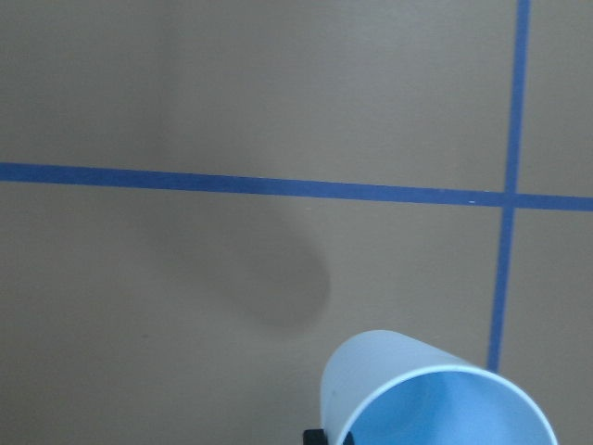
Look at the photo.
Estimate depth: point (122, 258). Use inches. 9.7 in
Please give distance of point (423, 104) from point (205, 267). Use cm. 17.2 cm
